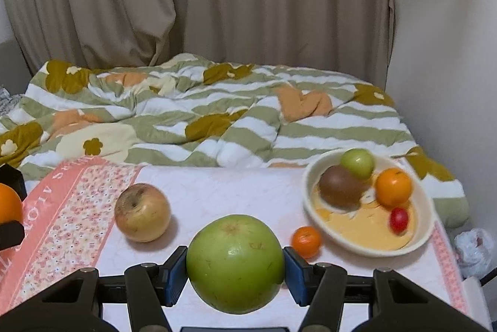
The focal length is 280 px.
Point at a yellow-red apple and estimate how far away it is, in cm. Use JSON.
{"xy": [142, 212], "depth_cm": 30.3}
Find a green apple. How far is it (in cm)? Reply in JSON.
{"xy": [236, 262], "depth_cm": 11.1}
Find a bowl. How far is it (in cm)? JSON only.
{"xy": [422, 232], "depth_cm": 30.1}
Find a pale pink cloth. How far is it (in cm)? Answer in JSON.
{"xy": [214, 195], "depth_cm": 39.7}
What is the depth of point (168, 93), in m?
1.061
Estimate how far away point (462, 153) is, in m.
0.697
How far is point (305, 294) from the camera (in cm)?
9.7
